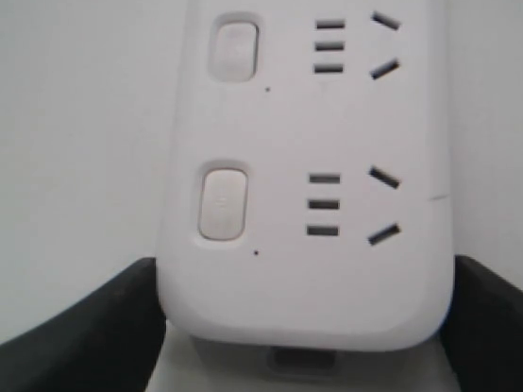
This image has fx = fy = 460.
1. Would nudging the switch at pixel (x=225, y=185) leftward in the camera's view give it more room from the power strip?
Yes
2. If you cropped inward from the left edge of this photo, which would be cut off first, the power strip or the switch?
The switch
